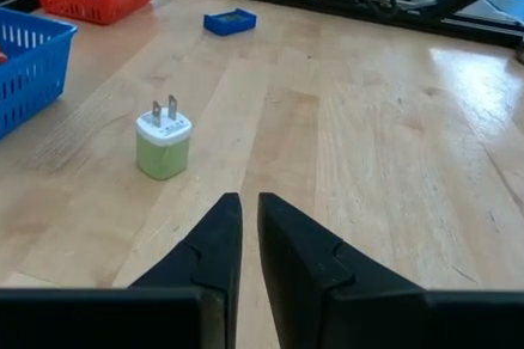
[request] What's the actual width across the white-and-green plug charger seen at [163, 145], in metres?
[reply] Approx. 0.033 metres
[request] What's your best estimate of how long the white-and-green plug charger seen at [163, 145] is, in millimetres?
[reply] Approx. 47 millimetres
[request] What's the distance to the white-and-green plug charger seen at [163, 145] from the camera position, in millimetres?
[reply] Approx. 233 millimetres
